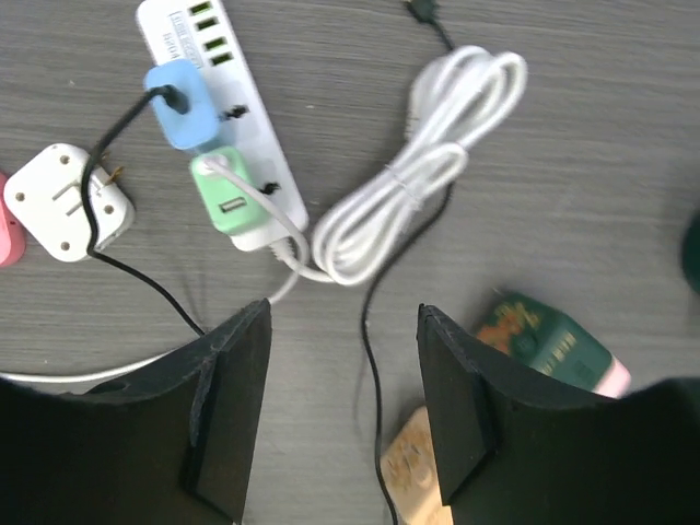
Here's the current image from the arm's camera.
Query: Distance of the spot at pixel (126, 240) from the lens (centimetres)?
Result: 28.5 centimetres
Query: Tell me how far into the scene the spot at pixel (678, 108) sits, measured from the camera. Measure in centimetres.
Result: 30.7 centimetres
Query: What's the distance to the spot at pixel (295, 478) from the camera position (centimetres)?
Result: 30.6 centimetres
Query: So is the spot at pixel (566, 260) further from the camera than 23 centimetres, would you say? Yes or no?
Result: Yes
